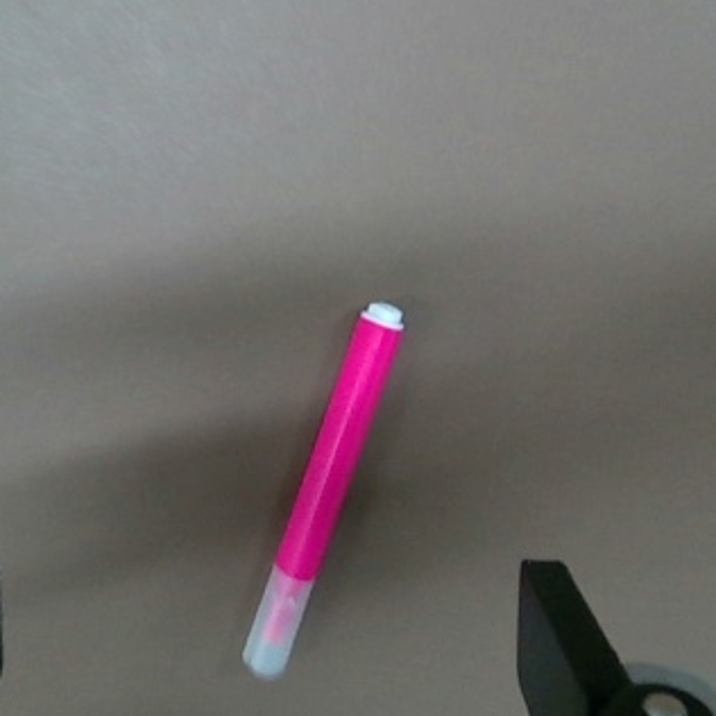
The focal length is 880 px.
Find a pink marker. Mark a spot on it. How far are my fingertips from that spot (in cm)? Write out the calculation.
Where the fingertips would meet: pixel (262, 579), depth ≈ 16.4 cm
Pink marker: pixel (379, 329), depth ≈ 28.6 cm
Ahead = object depth - fingertip depth = 28.6 - 16.4 = 12.2 cm
Right of the fingertips ≈ 3.0 cm
Down from the fingertips ≈ -3.6 cm
Total distance = sqrt(ahead^2 + right^2 + down^2) = sqrt(12.2^2 + 3.0^2 + (-3.6)^2) = 13.1 cm
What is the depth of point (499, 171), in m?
0.30
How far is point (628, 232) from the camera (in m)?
0.31
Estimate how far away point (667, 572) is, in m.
0.32
